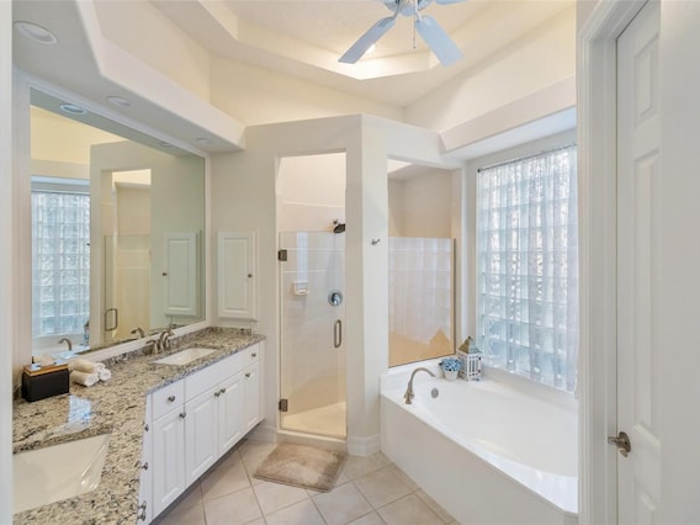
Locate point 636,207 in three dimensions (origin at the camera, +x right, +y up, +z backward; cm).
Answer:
(88, 17, -100)

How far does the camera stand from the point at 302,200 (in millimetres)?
3557

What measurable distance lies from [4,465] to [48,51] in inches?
69.8

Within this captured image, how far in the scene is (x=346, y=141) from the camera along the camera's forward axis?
2628mm

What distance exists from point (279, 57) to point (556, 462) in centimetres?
388

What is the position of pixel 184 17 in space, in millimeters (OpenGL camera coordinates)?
(-1281, 1896, -2618)

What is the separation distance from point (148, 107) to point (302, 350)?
7.22 feet

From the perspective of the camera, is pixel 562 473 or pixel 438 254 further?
pixel 438 254

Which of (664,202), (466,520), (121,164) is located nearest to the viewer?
(664,202)

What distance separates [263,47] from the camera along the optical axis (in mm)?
2963

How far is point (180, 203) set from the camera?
110 inches

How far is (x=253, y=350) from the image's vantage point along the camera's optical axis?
2.67 meters

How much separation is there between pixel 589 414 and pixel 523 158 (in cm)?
199

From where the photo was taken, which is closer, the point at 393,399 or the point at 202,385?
the point at 202,385

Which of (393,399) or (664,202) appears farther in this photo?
(393,399)

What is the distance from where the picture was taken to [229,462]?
2490 mm

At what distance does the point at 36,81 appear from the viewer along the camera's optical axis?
5.60 ft

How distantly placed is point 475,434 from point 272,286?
6.55ft

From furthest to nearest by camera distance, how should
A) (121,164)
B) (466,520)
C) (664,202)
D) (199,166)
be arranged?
1. (199,166)
2. (121,164)
3. (466,520)
4. (664,202)

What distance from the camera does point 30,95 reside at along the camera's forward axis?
1710mm

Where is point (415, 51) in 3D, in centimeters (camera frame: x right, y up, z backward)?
(63, 202, -317)

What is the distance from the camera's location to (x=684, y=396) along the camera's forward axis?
2.12 feet

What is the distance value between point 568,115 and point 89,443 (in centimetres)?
293
